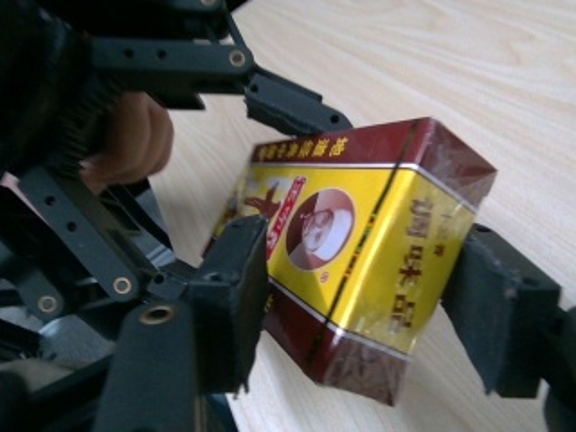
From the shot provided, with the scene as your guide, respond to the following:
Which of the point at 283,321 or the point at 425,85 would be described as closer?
the point at 283,321

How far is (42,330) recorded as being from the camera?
1288 mm

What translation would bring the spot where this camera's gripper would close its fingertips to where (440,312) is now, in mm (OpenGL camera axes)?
(47, -34, -48)

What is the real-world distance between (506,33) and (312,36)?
0.168 meters

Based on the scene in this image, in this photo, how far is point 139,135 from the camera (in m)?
0.161

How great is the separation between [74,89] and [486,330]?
0.134m

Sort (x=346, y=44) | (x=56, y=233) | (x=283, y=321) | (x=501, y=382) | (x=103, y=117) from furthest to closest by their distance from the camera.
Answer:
(x=346, y=44)
(x=103, y=117)
(x=56, y=233)
(x=283, y=321)
(x=501, y=382)

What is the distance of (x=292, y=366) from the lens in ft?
0.577

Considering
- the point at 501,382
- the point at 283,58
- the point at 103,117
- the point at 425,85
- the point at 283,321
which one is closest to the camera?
the point at 501,382

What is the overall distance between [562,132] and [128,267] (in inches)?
7.82

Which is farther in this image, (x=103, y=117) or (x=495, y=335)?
(x=103, y=117)

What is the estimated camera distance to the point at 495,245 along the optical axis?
0.078 m

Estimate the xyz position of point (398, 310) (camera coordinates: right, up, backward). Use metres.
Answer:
(0.026, -0.022, -0.089)

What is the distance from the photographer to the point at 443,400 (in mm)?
140

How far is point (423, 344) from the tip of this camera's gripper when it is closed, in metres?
0.074

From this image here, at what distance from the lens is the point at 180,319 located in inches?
2.56

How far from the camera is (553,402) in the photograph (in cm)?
6.5

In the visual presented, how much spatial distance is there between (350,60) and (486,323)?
266mm

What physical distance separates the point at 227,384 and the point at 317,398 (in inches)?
3.99

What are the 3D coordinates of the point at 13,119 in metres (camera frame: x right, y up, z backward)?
(-0.080, 0.028, -0.120)

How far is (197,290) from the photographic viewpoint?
0.070 meters

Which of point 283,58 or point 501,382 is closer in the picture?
point 501,382

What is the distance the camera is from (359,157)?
102mm

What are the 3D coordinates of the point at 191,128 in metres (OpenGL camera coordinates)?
(-0.083, 0.076, -0.348)

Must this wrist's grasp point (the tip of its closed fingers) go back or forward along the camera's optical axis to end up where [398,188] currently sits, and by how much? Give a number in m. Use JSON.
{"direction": "back", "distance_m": 0.026}

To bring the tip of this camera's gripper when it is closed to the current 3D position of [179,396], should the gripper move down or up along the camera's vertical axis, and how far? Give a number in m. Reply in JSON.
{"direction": "down", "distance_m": 0.016}

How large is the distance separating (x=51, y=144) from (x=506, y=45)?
0.809 feet
